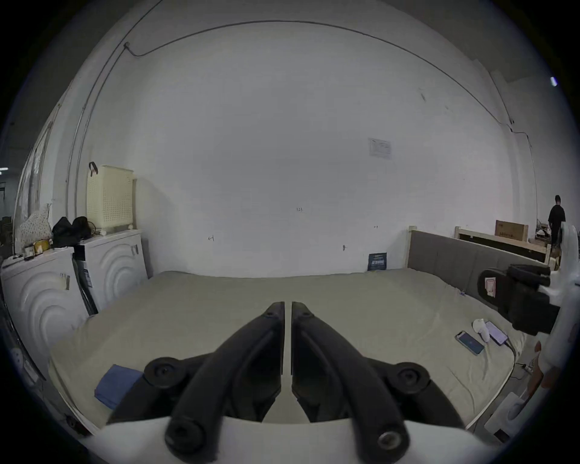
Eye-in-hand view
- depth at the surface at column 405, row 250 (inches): 49.6
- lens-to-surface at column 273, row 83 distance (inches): 40.3
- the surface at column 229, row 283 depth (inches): 40.5
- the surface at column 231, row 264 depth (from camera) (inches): 47.0
